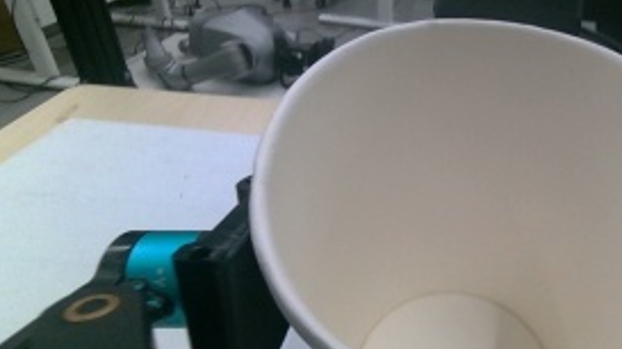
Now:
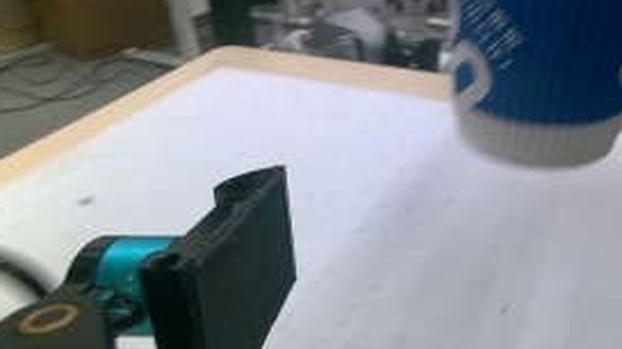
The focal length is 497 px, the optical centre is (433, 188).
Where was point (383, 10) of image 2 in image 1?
[270, 7]
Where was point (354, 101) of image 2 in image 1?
[234, 151]
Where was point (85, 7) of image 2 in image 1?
out of view
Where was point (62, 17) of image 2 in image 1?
out of view
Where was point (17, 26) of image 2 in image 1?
out of view
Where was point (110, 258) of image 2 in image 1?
on the gripper
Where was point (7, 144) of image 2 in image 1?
out of view
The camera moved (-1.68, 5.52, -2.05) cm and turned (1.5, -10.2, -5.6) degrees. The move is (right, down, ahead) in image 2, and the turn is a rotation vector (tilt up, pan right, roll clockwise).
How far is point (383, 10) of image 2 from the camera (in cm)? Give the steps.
Same point in image 1: (270, 7)
Lens distortion: small
Without the rotation = (270, 7) rotated by (-1.5, 10.2, 5.6) degrees = (381, 18)
Shift in y = 18 - 10 = 8 px, too small to triangulate
Depth by eye ≈ 307.2 cm
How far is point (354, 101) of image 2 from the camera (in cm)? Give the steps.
Same point in image 1: (234, 151)
Lens distortion: small
Without the rotation = (234, 151) rotated by (-1.5, 10.2, 5.6) degrees = (335, 152)
Shift in y = 152 - 101 = 51 px
Pixels from centre = 152 - 188 = -36 px
Depth = (focal length * move down - pixels from centre * move ahead) / shift = (497 * 5.52 - (-36) * (-2.05)) / 51 = (2743.44 - 73.8) / 51 = 2669.64 / 51 = 52.3 cm
